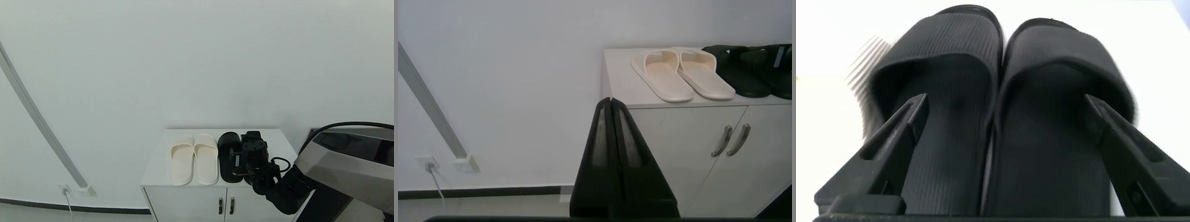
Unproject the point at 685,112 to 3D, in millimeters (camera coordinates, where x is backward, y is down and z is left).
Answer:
(-329, -2, -151)

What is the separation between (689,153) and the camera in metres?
0.398

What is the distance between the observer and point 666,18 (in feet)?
1.592

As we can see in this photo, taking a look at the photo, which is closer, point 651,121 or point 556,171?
point 651,121

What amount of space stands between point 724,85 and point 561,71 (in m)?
0.377

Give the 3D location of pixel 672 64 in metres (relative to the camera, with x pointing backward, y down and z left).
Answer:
(-0.381, -0.093, -0.149)

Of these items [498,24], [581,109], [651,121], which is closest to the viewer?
[651,121]

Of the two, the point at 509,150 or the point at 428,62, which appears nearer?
the point at 428,62

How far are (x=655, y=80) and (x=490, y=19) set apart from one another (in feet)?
1.295

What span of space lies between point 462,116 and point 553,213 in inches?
19.77

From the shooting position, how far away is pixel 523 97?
584 millimetres

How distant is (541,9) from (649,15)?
0.251 metres

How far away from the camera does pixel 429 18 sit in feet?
1.473

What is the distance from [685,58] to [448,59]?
0.557 metres

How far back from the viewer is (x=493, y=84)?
55.2 centimetres

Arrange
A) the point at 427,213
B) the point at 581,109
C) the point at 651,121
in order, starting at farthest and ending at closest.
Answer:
the point at 427,213 > the point at 581,109 > the point at 651,121

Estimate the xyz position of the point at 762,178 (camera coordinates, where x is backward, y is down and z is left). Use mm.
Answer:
(-473, 154, -401)

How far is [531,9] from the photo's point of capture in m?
0.453

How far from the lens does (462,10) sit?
44.4 centimetres

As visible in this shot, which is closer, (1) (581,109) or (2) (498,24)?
(2) (498,24)

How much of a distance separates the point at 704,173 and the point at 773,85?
219 mm

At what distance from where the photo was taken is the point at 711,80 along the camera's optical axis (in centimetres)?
34.6

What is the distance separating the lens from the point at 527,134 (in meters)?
0.672
